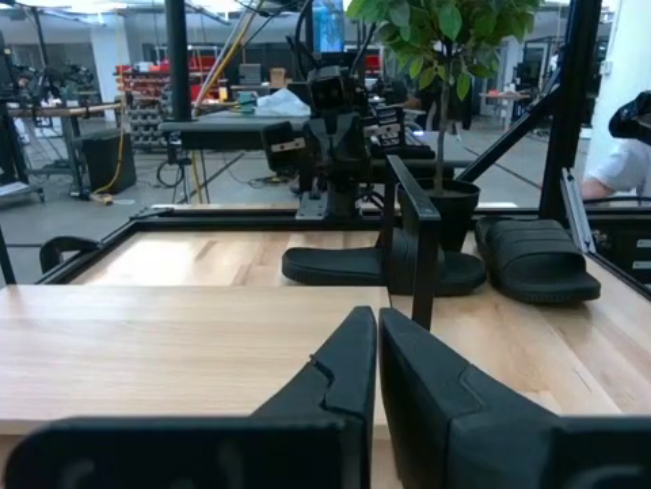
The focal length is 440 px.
far object pixel [455, 391] vs pixel [343, 181] = pixel [343, 181]
camera depth of pixel [137, 203] (inches) = 122
depth of pixel [425, 461] (inches) = 3
camera-to-pixel [3, 198] distance (inches) = 127
camera range to pixel [406, 357] (inches) = 3
Euclidean pixel [484, 387]–pixel [137, 203] (inches) = 131
